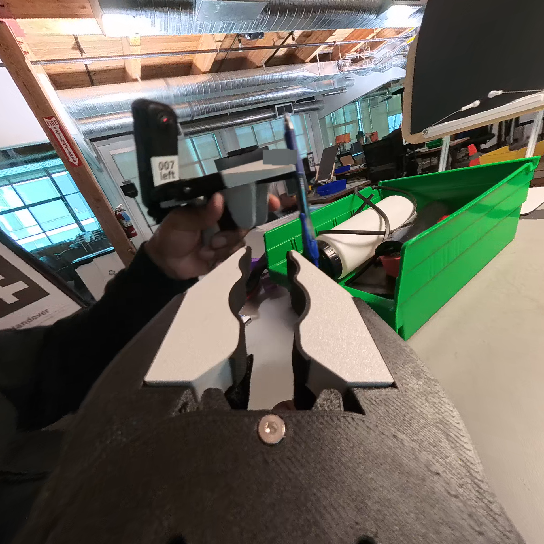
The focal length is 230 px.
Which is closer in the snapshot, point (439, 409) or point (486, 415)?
point (439, 409)

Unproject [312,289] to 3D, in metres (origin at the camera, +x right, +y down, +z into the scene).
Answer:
(0.018, 0.008, 0.100)

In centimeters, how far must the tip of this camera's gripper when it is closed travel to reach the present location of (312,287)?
6.0

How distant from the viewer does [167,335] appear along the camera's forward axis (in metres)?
0.076

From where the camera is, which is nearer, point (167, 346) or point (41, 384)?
point (167, 346)

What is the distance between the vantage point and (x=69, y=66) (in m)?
3.284

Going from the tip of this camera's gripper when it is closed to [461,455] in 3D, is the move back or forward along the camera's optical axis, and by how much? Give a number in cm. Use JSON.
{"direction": "back", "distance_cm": 10.2}

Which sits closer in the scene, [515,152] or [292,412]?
[292,412]

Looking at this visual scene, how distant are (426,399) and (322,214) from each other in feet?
1.146

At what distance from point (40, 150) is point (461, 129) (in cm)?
522.9

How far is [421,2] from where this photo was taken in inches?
124.61

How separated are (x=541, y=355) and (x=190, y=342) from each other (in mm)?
246

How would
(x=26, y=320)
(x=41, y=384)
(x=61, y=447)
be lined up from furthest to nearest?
1. (x=26, y=320)
2. (x=41, y=384)
3. (x=61, y=447)

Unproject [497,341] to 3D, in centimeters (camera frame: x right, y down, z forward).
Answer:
(18.5, 5.7, 18.7)

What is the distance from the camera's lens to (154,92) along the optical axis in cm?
374.4

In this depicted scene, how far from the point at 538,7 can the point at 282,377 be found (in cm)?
67.2

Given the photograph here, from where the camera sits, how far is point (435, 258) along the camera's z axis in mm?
194

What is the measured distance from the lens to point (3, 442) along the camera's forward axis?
0.191 meters

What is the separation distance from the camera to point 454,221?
19.3 cm

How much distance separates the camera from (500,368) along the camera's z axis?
0.549 feet

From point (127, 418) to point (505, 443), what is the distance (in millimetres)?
194

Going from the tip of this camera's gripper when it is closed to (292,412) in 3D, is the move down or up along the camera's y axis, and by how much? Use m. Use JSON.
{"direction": "down", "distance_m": 0.048}

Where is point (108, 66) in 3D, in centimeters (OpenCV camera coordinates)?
(-253.9, -319.0, 354.2)

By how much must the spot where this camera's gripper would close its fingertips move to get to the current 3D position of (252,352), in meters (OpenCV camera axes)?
(-0.020, 0.108, 0.111)

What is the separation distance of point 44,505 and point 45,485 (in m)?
0.225

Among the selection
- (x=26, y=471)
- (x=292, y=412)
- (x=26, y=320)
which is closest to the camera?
(x=292, y=412)

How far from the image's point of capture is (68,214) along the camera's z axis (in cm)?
407.7
